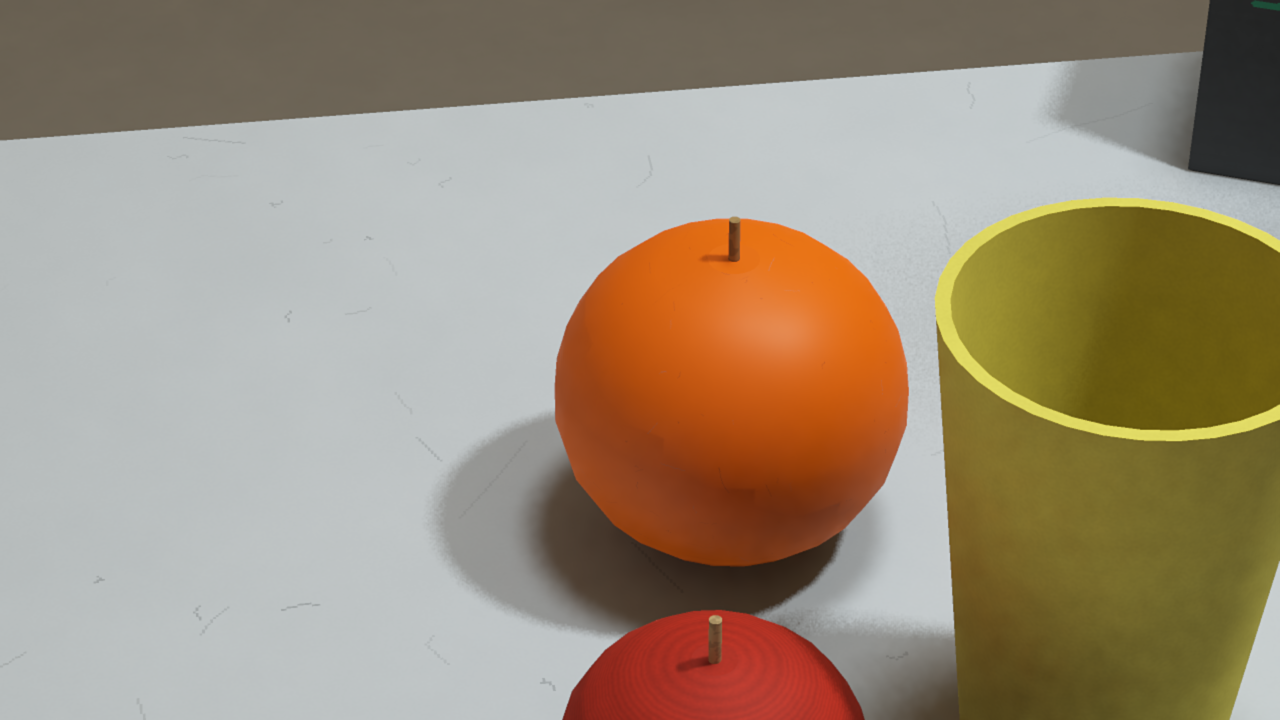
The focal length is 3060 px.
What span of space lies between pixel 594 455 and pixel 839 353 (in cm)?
5.7

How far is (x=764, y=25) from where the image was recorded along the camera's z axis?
2366mm

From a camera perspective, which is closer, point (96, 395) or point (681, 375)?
point (681, 375)

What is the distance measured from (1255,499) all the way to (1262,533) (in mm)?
13

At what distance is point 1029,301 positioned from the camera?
613mm

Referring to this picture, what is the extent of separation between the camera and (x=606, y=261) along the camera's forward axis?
2.564 ft

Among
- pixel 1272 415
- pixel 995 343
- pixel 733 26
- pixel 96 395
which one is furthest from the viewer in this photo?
pixel 733 26

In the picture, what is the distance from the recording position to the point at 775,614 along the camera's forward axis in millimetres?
675

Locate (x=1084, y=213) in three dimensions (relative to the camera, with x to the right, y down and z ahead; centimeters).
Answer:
(8.8, -2.9, 60.7)

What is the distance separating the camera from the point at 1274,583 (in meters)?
0.68

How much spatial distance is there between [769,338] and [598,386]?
3.9cm

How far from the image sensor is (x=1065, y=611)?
22.95 inches

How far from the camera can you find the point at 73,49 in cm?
233.9

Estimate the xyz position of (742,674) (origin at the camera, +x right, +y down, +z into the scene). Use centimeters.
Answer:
(1.9, 5.9, 57.6)

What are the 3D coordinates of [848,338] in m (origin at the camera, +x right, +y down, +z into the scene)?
(0.044, -0.005, 0.651)

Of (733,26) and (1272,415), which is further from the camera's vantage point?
(733,26)

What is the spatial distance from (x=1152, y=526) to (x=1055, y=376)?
0.226ft

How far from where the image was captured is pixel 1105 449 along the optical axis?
551mm

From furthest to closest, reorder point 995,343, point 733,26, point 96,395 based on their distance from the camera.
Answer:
point 733,26 → point 96,395 → point 995,343

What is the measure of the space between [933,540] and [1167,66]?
219mm

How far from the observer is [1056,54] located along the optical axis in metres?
2.33

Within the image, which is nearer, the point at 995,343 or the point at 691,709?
the point at 691,709

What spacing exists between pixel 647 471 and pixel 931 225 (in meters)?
0.17
